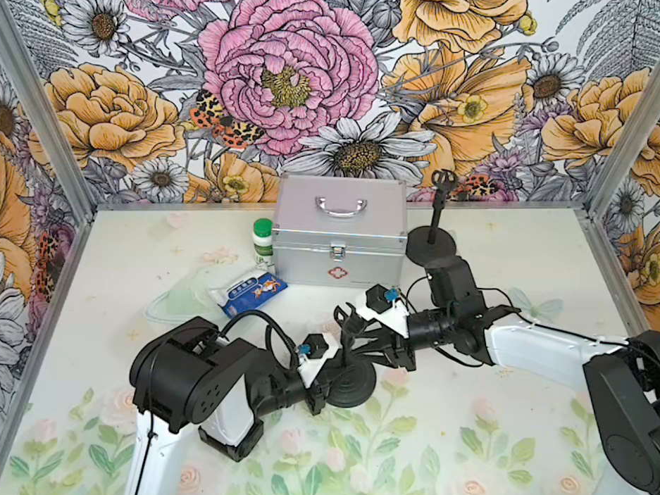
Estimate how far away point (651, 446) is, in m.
0.48
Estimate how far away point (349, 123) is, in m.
1.11
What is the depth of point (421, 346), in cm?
80.6
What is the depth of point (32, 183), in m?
1.05
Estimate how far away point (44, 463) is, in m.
0.87
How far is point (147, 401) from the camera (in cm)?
58.3
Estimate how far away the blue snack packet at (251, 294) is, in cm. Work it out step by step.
Real span ≈ 12.1 cm
Edges: (224, 310), (278, 278)
Span in pixels = sqrt((278 - 224)^2 + (310 - 278)^2) = 63 px
Focal length ≈ 540 px
Distance from the camera = focal length * real span / span in pixels = 540 * 12.1 / 63 = 103.7 cm
